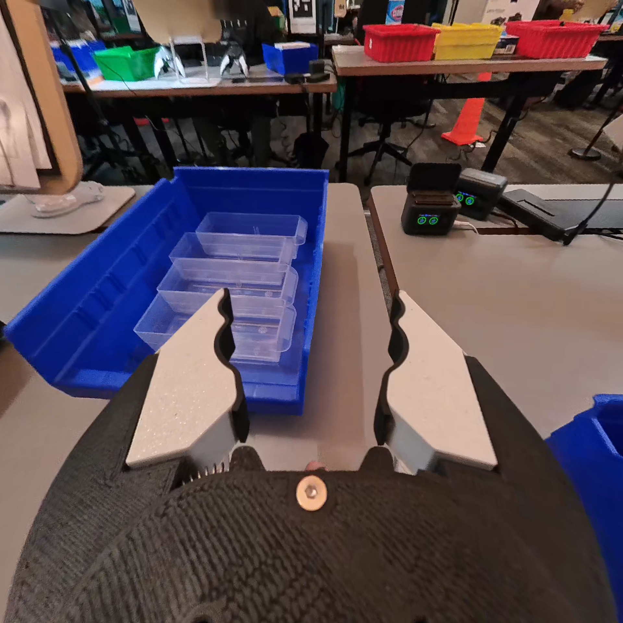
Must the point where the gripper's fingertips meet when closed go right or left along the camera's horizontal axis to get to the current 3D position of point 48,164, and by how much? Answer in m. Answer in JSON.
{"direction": "left", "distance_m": 0.333}

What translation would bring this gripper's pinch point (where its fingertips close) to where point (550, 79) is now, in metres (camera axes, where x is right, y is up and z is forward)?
(1.160, 1.113, 1.118)

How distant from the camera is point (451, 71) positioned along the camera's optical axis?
1203 mm

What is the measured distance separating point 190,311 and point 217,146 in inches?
79.13

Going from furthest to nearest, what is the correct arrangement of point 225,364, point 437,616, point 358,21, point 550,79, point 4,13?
point 358,21
point 550,79
point 4,13
point 225,364
point 437,616

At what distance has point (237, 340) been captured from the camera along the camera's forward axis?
28.7 centimetres

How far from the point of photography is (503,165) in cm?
230.8

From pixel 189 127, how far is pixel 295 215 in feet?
10.850

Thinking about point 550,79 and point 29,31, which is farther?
point 550,79

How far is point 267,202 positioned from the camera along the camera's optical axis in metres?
0.375

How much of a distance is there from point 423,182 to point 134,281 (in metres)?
0.427

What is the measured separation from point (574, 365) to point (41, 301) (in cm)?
49.0

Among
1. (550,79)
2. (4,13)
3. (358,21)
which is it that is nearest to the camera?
(4,13)

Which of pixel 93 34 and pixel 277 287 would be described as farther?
pixel 93 34

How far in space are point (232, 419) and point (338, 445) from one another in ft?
0.598

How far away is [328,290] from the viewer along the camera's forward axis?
0.344m

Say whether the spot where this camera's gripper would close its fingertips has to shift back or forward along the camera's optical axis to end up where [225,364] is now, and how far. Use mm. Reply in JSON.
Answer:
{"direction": "back", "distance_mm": 68}

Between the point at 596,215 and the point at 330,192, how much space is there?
0.468 m

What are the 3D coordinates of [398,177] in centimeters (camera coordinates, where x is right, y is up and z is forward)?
(72.4, 111.9, 218.0)

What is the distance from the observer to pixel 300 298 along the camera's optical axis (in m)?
0.333

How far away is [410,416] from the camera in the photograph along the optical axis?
2.67 inches

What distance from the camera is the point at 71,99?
1347 mm

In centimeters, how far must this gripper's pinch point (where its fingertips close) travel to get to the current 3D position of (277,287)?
18.8

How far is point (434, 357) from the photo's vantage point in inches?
3.39

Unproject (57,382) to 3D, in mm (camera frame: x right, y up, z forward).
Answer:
(-201, -56, 206)

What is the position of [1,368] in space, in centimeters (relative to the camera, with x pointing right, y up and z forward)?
(-32.5, -6.0, 27.4)

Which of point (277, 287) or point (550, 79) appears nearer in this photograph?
point (277, 287)
